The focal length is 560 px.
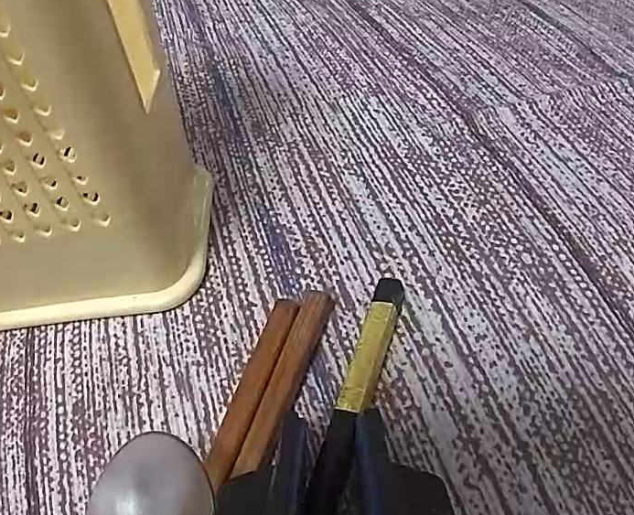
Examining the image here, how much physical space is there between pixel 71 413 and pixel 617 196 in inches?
7.14

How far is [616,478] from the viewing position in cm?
11.0

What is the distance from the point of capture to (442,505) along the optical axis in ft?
0.275

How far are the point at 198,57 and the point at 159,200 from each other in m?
0.148

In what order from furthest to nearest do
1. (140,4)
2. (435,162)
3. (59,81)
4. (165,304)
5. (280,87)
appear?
(280,87) → (435,162) → (165,304) → (140,4) → (59,81)

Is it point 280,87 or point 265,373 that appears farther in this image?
point 280,87

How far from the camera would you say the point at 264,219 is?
0.593 ft

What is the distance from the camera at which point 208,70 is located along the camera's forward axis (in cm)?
25.2

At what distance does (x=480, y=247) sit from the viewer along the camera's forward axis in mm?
161

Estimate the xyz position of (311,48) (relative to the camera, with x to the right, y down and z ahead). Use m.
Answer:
(-0.003, -0.098, 0.252)

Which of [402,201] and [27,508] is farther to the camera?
[402,201]

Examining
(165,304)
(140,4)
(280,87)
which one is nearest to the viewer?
(140,4)

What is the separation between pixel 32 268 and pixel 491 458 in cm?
13.4

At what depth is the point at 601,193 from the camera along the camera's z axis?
169 mm

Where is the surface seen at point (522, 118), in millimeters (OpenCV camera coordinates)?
(77, -53, 199)

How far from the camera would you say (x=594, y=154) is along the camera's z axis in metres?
0.182

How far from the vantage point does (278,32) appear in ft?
0.880

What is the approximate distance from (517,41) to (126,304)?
0.671 feet

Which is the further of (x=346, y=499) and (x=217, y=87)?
(x=217, y=87)

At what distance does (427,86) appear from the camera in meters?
0.219

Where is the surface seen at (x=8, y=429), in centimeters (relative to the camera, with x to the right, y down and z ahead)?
(-9.0, 4.9, 14.0)

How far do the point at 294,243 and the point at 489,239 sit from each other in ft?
0.194

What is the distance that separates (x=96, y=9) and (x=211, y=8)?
0.225 meters
